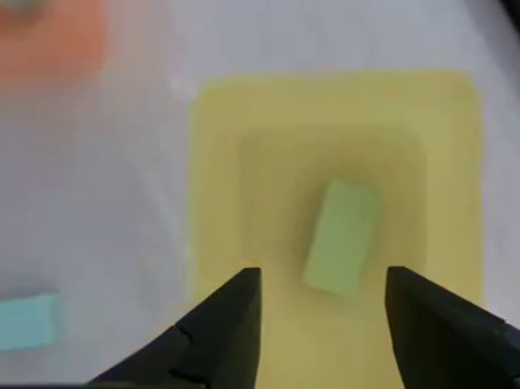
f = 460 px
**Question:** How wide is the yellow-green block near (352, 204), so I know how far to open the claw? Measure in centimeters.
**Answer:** 3.2 cm

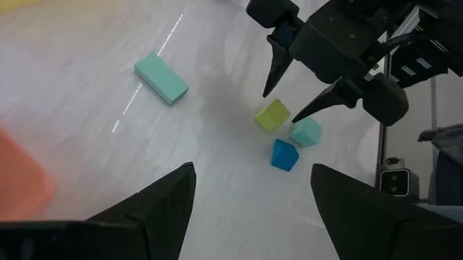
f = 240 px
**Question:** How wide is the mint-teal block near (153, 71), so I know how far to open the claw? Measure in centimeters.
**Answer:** 2.9 cm

